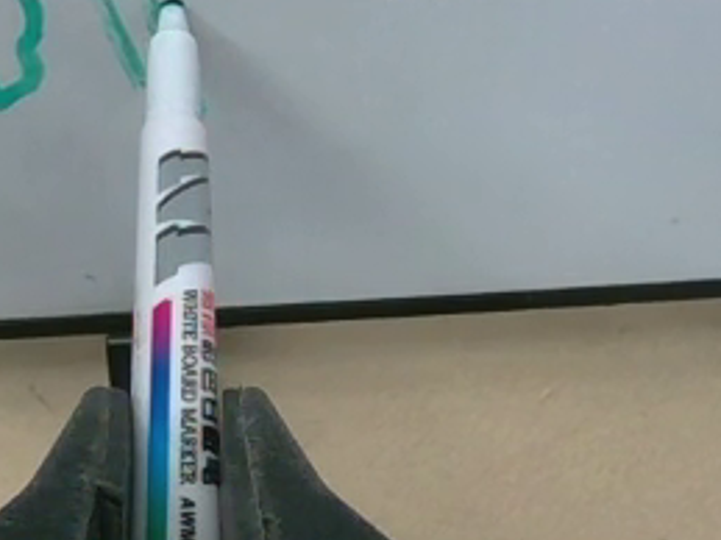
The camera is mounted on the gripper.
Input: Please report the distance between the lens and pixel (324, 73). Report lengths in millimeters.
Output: 213 mm
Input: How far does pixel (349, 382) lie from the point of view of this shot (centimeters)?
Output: 28.6 cm
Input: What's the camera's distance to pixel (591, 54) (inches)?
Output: 8.7 in
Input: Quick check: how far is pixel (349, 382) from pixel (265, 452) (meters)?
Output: 0.170 m
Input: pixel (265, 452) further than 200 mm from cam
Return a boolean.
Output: false
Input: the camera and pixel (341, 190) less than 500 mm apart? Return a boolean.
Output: true
